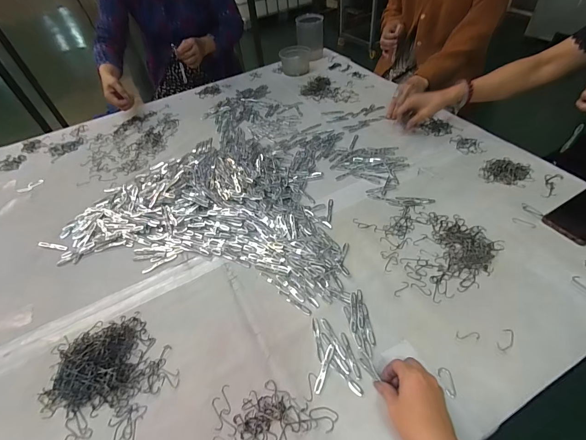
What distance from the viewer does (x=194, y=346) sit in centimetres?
49.8

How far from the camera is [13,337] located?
537mm

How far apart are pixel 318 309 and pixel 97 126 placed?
37.62 inches

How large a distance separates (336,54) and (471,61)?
1.656ft

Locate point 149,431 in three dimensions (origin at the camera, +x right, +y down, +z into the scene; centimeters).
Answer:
(-20.0, 29.4, 42.7)

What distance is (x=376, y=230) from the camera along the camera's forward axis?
0.622 meters

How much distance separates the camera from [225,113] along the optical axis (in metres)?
0.995

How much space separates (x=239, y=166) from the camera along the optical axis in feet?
2.368

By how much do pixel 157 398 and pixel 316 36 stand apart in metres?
1.263

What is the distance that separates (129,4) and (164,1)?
12.8 centimetres

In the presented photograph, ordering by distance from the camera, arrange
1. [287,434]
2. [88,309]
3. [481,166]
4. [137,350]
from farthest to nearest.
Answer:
[481,166], [88,309], [137,350], [287,434]

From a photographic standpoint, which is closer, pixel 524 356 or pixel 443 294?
pixel 524 356

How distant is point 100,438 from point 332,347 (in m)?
0.349

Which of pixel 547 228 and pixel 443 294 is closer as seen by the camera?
pixel 443 294

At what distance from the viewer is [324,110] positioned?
95.7 cm

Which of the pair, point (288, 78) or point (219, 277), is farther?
point (288, 78)

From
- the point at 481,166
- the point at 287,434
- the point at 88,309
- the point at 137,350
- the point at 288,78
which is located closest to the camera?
the point at 287,434

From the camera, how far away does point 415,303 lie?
510 millimetres

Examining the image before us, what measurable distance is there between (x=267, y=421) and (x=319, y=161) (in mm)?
570

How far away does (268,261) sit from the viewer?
0.588 m

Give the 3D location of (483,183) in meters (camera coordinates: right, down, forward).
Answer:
(0.423, -0.082, 0.684)

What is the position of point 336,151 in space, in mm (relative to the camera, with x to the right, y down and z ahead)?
(114, -178, 806)

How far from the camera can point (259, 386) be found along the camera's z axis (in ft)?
1.469
